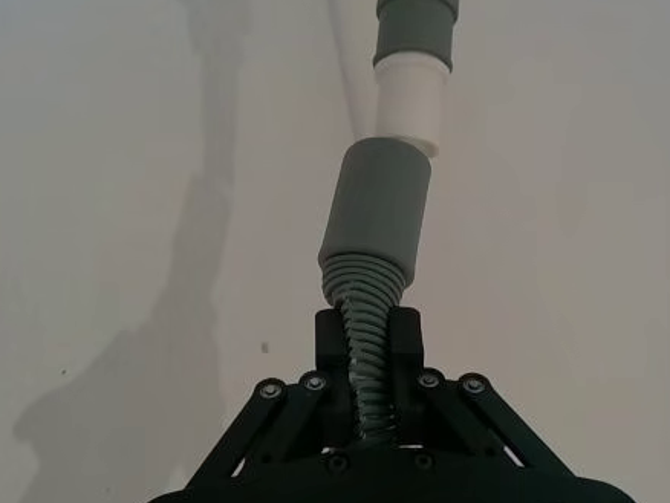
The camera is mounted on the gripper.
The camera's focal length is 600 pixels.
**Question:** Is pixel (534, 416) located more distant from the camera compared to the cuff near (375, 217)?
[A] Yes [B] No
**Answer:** A

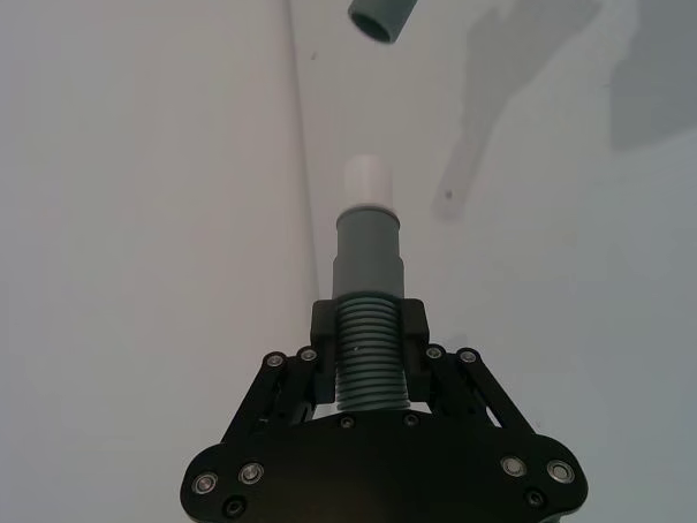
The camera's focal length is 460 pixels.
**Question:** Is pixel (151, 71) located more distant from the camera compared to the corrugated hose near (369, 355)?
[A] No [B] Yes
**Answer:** B

